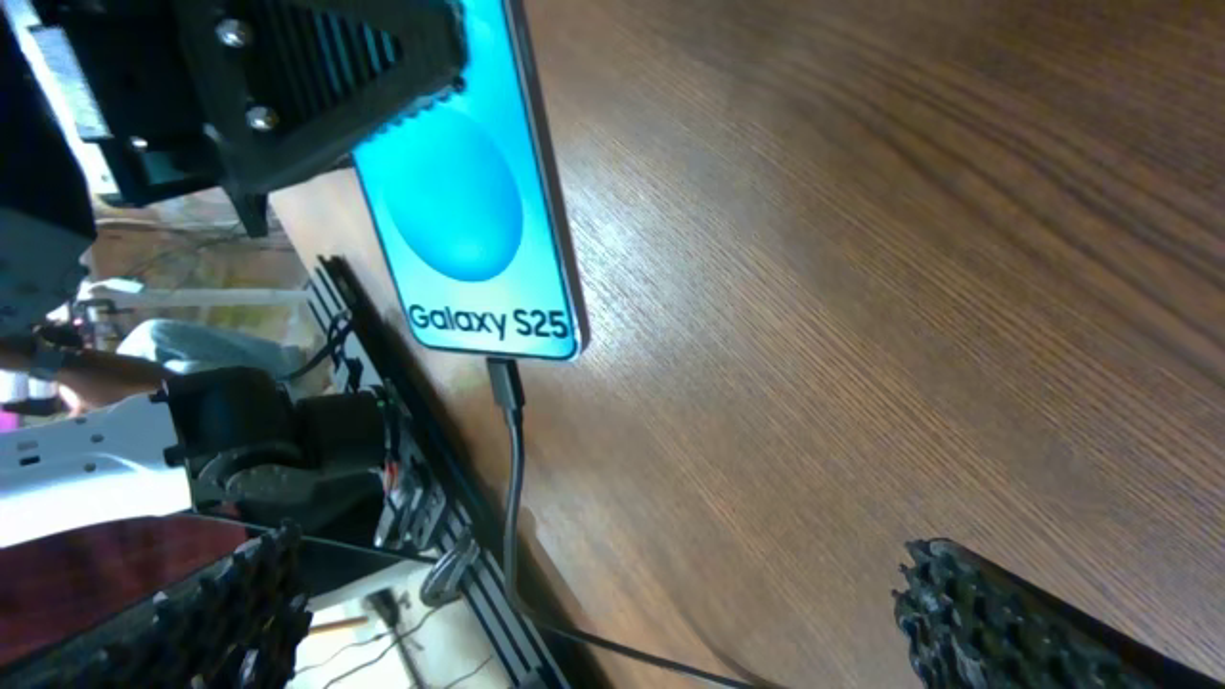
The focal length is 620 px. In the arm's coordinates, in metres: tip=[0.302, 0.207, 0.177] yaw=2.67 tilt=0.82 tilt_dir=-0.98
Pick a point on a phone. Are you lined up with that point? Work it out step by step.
Phone: pixel (456, 171)
Spot straight below the gripper: (952, 418)
Offset right in the picture ≈ -0.085 m
Offset up in the picture ≈ 0.077 m
Picture right, in the arm's axes = (cos(yaw), sin(yaw)) = (cos(2.67), sin(2.67)) = (-0.891, 0.454)
Picture up, in the arm's axes = (-sin(yaw), cos(yaw)) = (-0.454, -0.891)
Move = offset right × picture right + offset up × picture up = -0.085 × (-0.891, 0.454) + 0.077 × (-0.454, -0.891) = (0.041, -0.107) m
New position = tip + move = (0.302, 0.207) + (0.041, -0.107) = (0.343, 0.100) m
Length of the move = √(0.041² + (-0.107)²) = 0.115 m
Lined up (within 0.02 m)? 0.115 ≥ 0.02, so no
